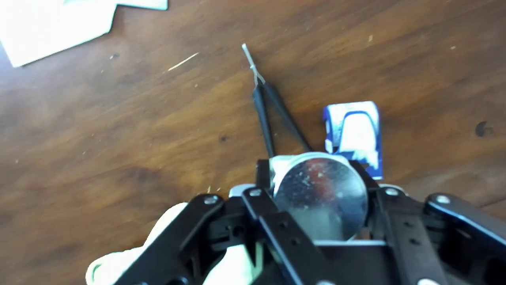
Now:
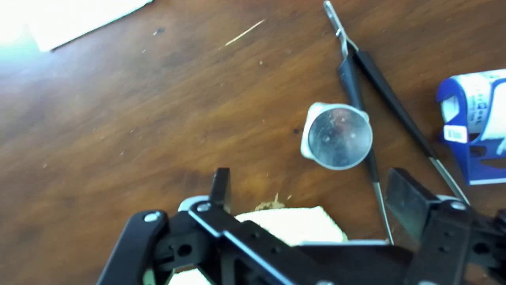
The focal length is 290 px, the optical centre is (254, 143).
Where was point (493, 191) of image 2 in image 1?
hidden
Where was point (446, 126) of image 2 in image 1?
[326, 140]
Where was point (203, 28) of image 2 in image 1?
[151, 56]
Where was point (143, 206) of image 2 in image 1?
[102, 195]
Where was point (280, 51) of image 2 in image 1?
[210, 78]
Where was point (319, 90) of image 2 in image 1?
[240, 108]
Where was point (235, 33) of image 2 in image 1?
[176, 61]
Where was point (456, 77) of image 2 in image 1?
[330, 106]
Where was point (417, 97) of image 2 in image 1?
[310, 117]
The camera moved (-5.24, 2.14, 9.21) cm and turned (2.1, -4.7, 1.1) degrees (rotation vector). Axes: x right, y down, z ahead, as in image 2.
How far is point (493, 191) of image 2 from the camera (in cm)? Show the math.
Match in image 1: hidden, so can't triangulate
Depth ≈ 27.3 cm
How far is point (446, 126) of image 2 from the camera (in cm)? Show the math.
Match in image 1: (326, 140)
Lens distortion: small
Corrected for the turn = (326, 140) rotated by (-2.1, 4.7, -1.1) degrees = (352, 149)
Disparity in x = 352 − 446 = -94 px
Pixels from centre = 352 − 254 = 98 px
Depth = (focal length × move right − pixels from centre × move ahead) ÷ disparity = (290 × (-5.24) − 98 × 9.21) ÷ (-94) = (-1519.6 − 902.58) ÷ (-94) = -2422.18 ÷ (-94) = 25.8 cm
